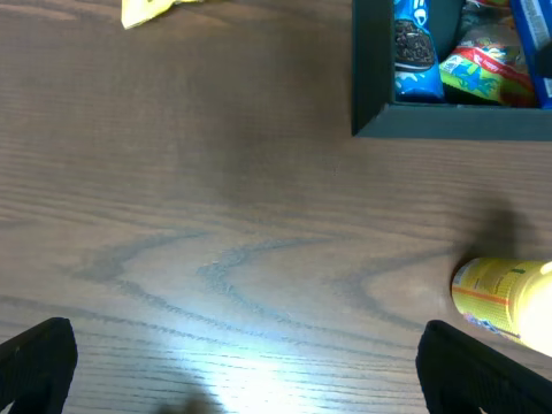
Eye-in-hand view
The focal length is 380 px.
Which way is the blue wrapper at (418, 82), left or right of the gripper jaws?
right
how far from the container at (535, 300) are the gripper tips right now
Round it.
8 inches
Along the gripper's axis, how far is the blue wrapper at (418, 82) ahead of the jaws? Round it.
8 inches
